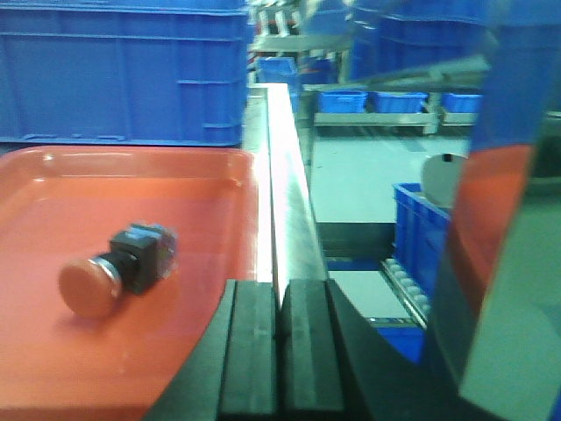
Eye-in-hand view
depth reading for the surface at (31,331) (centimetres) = 25.4
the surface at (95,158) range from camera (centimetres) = 45.7
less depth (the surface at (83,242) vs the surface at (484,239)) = surface at (484,239)
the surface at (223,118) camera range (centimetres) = 53.9
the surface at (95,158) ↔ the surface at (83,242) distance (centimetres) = 14.7
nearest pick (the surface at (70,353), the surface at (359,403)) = surface at (359,403)
